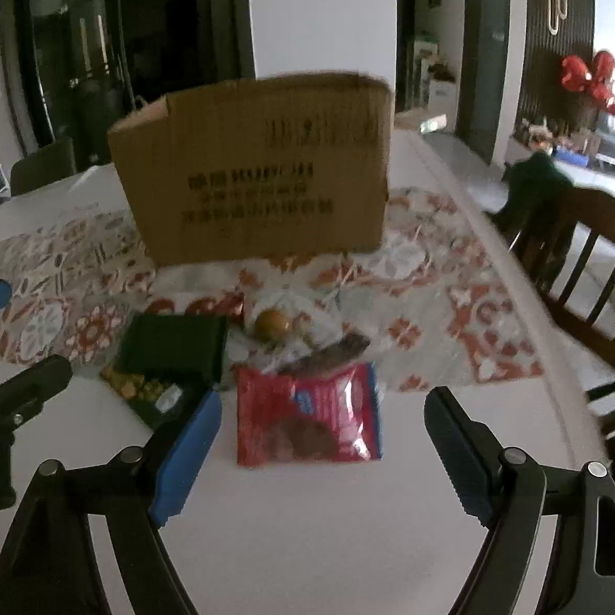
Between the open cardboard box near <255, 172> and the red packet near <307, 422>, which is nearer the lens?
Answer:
The nearer to the camera, of the red packet near <307, 422> and the open cardboard box near <255, 172>, is the red packet.
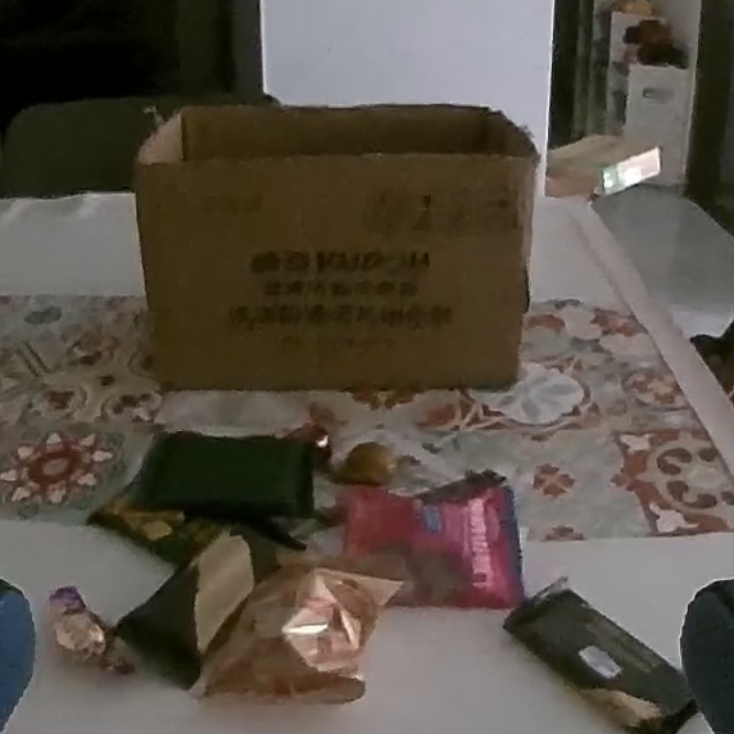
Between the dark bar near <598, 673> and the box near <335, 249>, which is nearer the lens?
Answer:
The nearer to the camera, of the box near <335, 249> and the dark bar near <598, 673>, is the dark bar.
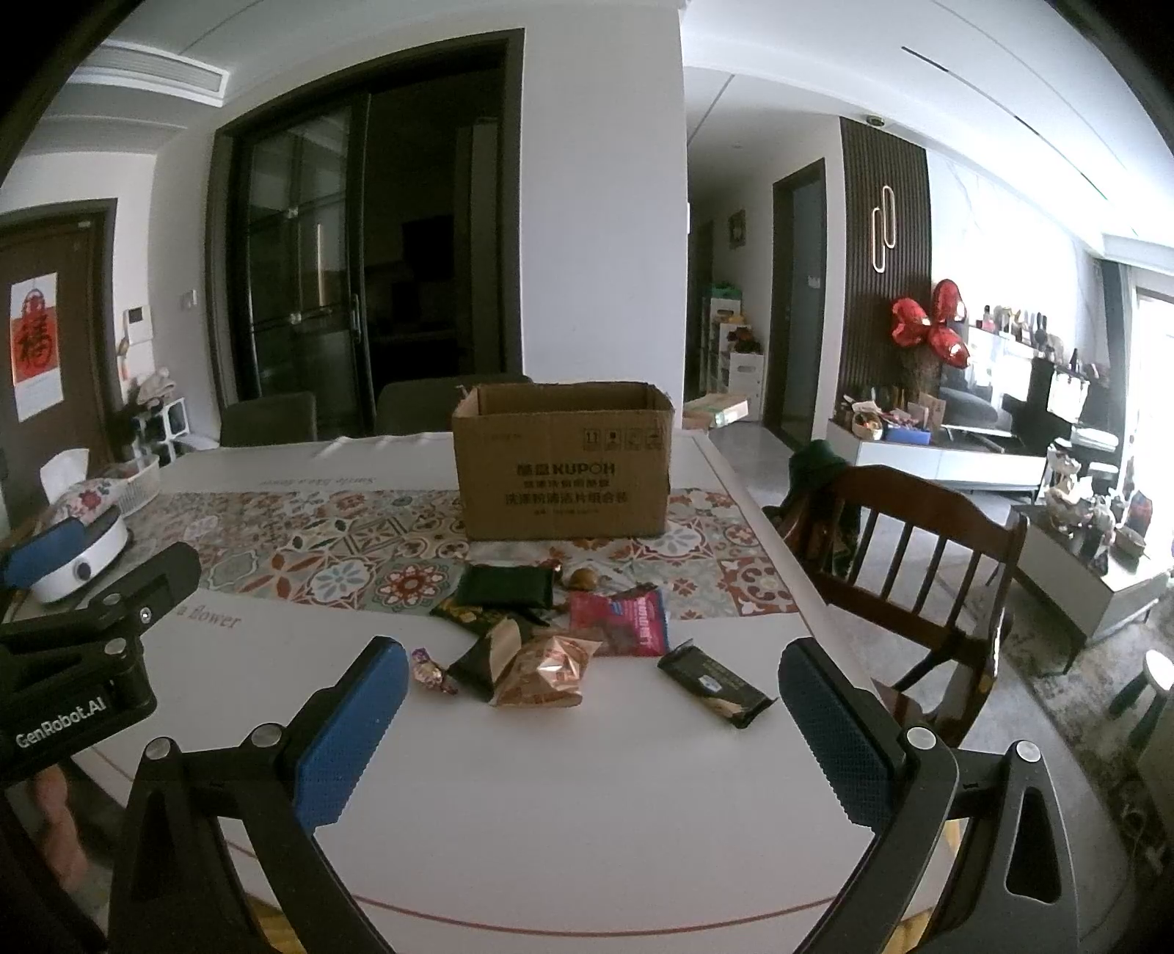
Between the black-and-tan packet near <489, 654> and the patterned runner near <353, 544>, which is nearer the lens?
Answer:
The nearer to the camera, of the patterned runner near <353, 544> and the black-and-tan packet near <489, 654>, is the black-and-tan packet.
